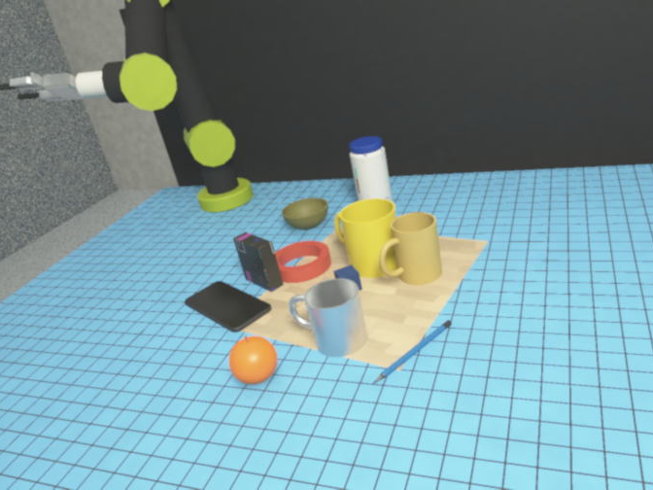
Q: Less than 57 cm between the lens and the jar located at (370, 168)? (Y/N)
A: N
Q: What depth does the camera see the point at (246, 184) at? Answer in a sentence.
A: From where the picture was taken, the point at (246, 184) is about 131.6 cm away.
Q: How far does the mug located at (414, 249) lie from the point of view of this shot? Answer in a sentence.
A: The camera sees the mug located at (414, 249) at a depth of 82.5 cm.
Q: What's the distance to the point at (498, 321) from the camera position? Answer in a sentence.
A: The depth of the point at (498, 321) is 73.9 cm.
Q: Does the point at (381, 389) lie beyond 31 cm of the camera? (Y/N)
A: Y
Q: Say the depth of the point at (318, 253). Answer in a sentence.
A: The distance between the camera and the point at (318, 253) comes out to 99.2 cm.
Q: I'd like to know the distance between the point at (381, 389) and the mug located at (414, 249). Answer in a sentence.
A: The 3D distance between the point at (381, 389) and the mug located at (414, 249) comes to 23.7 cm.
Q: What's the camera's distance to the point at (74, 87)? Answer in a sentence.
A: In this image, the depth of the point at (74, 87) is roughly 106.1 cm.
